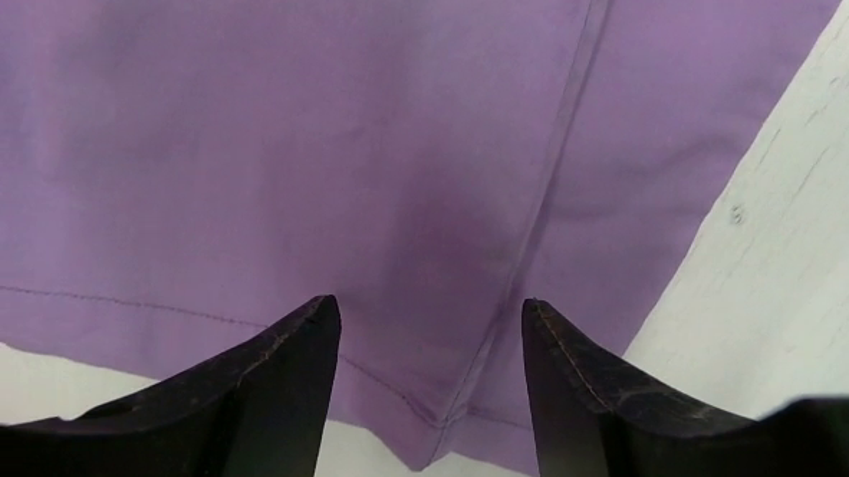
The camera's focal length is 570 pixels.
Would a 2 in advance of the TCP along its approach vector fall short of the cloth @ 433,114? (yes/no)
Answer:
no
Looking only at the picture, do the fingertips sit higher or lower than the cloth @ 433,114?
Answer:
lower
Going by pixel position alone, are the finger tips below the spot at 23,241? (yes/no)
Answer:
yes
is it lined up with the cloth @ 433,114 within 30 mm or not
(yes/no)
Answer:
no
